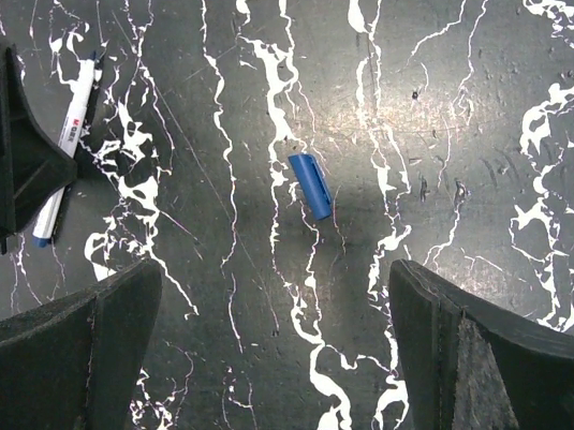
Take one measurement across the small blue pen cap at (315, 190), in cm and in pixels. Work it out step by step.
Actual size ≈ 4.2 cm
Opposite edges: (299, 153), (327, 217)
Size in the image = √((327 − 299)² + (217 − 153)²) = 70 px
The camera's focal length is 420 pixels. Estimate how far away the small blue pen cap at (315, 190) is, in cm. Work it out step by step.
Distance from the camera = focal length × actual size ÷ size in the image = 420 × 4.2 ÷ 70 = 25.2 cm
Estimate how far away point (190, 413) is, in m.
0.291
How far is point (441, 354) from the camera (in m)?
0.100
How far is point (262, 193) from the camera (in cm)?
26.8
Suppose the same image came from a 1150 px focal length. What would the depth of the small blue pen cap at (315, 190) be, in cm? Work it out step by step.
Distance from the camera = focal length × actual size ÷ size in the image = 1150 × 4.2 ÷ 70 = 69.0 cm
